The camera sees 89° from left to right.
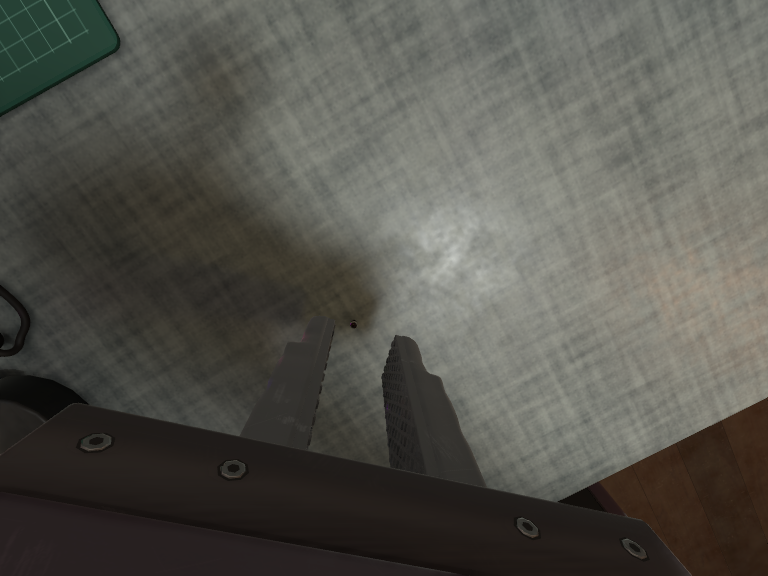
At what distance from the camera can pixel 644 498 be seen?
3.838 feet

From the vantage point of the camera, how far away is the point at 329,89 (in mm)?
203

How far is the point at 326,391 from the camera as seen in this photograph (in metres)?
0.243

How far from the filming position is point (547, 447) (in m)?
0.262

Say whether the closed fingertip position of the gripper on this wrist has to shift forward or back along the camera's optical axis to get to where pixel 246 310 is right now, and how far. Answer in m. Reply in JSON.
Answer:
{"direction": "forward", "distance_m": 0.045}

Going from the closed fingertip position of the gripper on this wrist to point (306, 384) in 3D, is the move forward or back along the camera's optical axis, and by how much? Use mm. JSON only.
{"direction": "back", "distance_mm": 70}

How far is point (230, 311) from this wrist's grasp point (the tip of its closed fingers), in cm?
9.2

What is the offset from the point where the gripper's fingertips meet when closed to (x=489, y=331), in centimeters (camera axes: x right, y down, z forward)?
(7.7, -0.2, 5.7)

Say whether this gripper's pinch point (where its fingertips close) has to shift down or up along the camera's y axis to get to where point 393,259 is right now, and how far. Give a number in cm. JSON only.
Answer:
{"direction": "up", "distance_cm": 4.6}

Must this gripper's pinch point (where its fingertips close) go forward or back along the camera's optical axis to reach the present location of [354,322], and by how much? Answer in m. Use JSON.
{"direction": "forward", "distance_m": 0.042}

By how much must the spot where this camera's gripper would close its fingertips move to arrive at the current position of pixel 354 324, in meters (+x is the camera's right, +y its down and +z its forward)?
(-0.005, -0.008, 0.042)

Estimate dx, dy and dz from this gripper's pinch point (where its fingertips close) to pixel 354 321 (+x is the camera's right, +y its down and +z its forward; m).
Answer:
(-0.005, -0.010, 0.043)

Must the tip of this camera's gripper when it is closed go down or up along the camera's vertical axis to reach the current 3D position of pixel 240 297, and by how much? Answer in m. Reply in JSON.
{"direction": "up", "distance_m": 0.024}

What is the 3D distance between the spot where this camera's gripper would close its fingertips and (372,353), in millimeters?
57

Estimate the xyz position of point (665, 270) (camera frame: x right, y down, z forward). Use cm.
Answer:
(17.1, -1.1, 23.6)

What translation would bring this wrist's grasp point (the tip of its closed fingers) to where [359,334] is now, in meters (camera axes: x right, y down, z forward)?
(-0.003, -0.001, 0.053)

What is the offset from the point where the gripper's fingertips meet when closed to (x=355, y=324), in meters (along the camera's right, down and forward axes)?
(-0.005, -0.008, 0.043)
